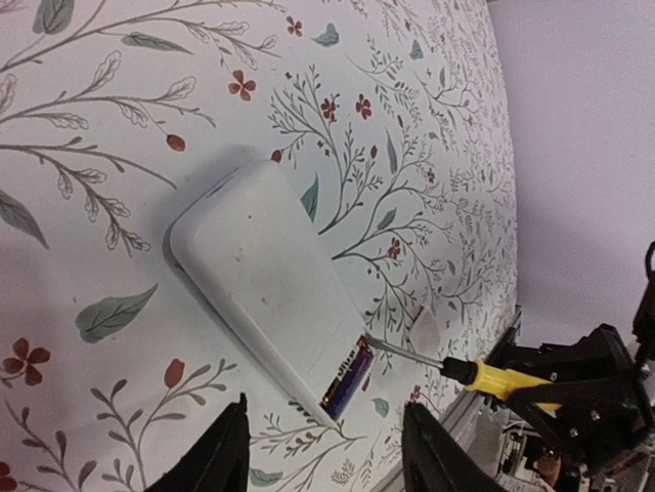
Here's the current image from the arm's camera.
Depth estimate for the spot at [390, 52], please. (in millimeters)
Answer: Roughly 236 millimeters.
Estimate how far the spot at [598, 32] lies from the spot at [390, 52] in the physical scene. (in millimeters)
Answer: Roughly 665 millimeters.
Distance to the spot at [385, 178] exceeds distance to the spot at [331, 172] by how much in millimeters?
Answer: Roughly 42 millimeters.
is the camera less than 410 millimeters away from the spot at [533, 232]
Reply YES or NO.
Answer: NO.
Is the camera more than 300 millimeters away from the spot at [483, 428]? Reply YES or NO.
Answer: YES.
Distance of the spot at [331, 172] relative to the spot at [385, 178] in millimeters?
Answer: Roughly 56 millimeters.
